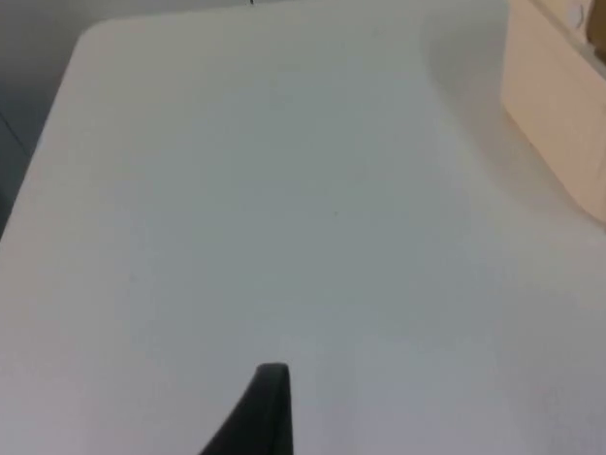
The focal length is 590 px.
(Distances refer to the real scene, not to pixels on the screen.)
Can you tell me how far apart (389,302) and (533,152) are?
202 mm

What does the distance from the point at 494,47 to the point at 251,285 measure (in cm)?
37.4

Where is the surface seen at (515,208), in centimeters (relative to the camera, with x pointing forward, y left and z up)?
(48.8, -17.3, 1.6)

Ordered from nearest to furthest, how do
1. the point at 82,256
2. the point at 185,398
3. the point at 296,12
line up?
the point at 185,398 < the point at 82,256 < the point at 296,12

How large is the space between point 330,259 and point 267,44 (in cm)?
31.8

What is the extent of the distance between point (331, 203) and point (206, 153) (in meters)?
0.140

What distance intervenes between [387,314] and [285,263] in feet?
0.306

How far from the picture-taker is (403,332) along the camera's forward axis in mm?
426

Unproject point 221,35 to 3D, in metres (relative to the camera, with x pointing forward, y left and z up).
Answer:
(0.704, 0.095, 0.224)

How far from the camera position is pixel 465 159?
20.87 inches

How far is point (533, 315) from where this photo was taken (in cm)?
42.4

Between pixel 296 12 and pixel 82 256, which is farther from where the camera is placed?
pixel 296 12

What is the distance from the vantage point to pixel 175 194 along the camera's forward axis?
54.1 centimetres

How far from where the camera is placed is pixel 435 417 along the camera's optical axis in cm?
38.4

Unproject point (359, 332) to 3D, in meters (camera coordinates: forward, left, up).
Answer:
(0.429, -0.041, -0.076)

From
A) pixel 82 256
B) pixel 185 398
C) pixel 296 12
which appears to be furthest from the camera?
pixel 296 12

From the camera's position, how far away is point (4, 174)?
3.228 feet

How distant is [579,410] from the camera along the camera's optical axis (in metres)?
0.377

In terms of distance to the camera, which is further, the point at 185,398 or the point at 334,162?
the point at 334,162

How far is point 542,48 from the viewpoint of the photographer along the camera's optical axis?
0.466 m

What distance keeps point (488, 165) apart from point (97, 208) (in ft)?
1.148

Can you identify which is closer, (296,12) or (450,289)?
(450,289)

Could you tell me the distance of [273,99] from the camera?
616 millimetres
